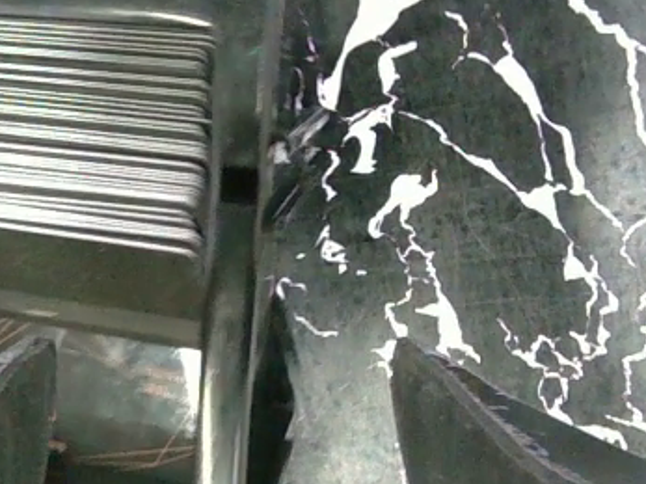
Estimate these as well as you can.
Measured from the camera, the surface at (440, 149) is 197 mm away.
The distance between the lens and the surface at (319, 79) is 196 mm.
From the lens, the surface at (159, 401) is about 230 mm away.
